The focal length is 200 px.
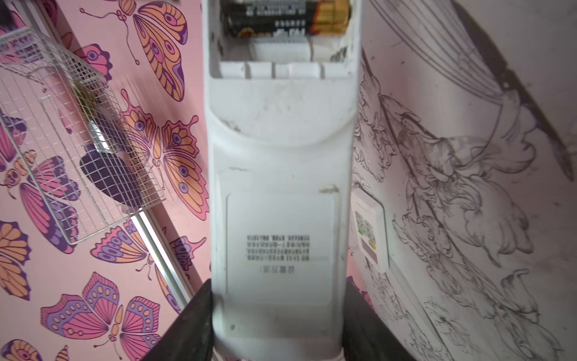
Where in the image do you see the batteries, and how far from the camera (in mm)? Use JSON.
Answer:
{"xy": [281, 19], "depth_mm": 76}

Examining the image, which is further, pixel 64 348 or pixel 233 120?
pixel 64 348

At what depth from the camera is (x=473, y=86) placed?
11.1 cm

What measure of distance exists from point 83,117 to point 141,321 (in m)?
0.448

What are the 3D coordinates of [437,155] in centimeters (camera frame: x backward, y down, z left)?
(-15.1, -1.4, -12.0)

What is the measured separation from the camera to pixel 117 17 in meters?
0.434

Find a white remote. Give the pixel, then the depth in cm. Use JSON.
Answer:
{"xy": [281, 187], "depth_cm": 7.8}

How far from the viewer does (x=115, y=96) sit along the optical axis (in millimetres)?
446

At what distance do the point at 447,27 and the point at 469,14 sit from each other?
11 millimetres

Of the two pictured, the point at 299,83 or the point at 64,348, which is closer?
the point at 299,83

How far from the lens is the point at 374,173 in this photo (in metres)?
0.243

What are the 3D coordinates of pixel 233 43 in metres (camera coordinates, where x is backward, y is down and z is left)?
(-0.080, -0.049, 0.017)

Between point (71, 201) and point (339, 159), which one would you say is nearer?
point (339, 159)

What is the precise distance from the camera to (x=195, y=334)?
6.9cm

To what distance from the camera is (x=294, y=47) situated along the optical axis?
0.079 m

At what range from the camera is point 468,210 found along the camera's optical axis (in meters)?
0.146

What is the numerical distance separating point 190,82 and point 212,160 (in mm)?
458

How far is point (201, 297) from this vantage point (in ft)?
0.263

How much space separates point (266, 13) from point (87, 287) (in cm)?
65.4
